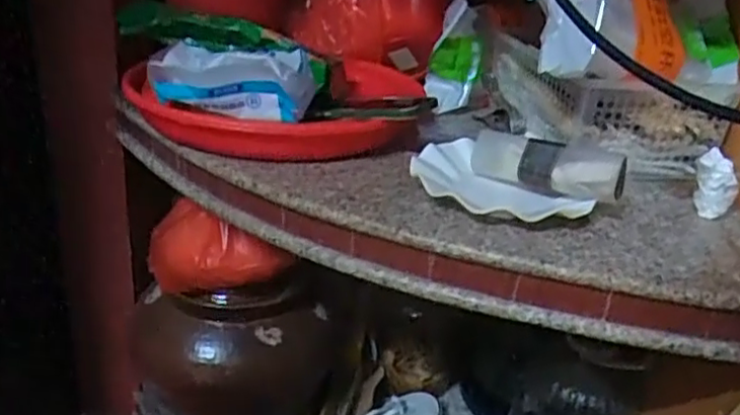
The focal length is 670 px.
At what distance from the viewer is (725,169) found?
2.118 feet

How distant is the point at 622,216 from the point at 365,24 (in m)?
0.446

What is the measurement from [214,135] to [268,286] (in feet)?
0.896

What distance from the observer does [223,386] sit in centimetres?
92.1

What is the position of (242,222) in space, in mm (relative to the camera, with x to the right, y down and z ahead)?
(-131, 15, 687)

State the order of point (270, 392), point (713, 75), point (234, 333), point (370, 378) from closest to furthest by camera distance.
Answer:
point (713, 75), point (234, 333), point (270, 392), point (370, 378)

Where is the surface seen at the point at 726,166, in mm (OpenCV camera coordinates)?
(344, -40, 646)

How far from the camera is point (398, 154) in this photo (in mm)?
756

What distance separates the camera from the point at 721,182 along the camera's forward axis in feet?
2.130

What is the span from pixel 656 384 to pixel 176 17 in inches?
29.92

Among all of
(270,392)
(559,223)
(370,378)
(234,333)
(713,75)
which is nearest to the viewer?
(559,223)

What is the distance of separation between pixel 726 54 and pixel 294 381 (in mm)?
707

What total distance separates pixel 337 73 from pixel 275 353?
1.269 feet

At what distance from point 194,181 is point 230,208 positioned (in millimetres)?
68

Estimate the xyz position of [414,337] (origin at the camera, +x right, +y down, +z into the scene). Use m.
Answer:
(0.073, 0.216, 1.110)

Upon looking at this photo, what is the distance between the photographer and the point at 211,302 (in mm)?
876

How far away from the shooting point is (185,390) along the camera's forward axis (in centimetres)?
90.8

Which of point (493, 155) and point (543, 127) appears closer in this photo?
point (493, 155)

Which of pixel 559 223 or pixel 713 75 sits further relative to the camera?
pixel 713 75

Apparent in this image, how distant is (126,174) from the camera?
3.027 ft

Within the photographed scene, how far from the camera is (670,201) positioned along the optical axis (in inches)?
27.58

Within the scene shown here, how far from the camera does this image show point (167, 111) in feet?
2.214

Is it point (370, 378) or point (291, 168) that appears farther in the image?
point (370, 378)
